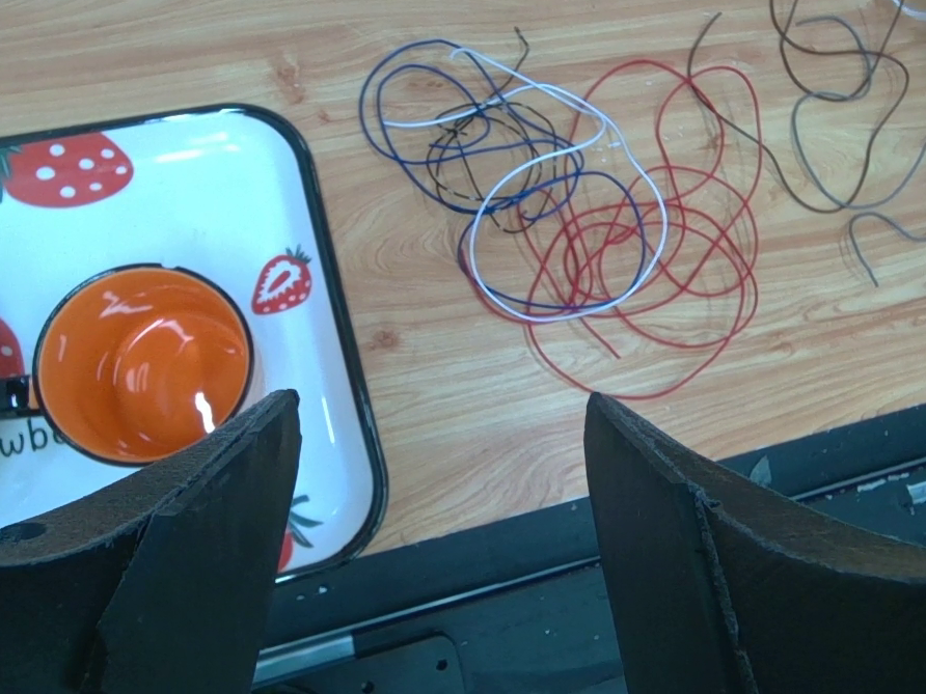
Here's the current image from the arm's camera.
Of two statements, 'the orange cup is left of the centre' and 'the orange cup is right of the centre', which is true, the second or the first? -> the first
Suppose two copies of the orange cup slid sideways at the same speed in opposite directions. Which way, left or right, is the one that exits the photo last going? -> right
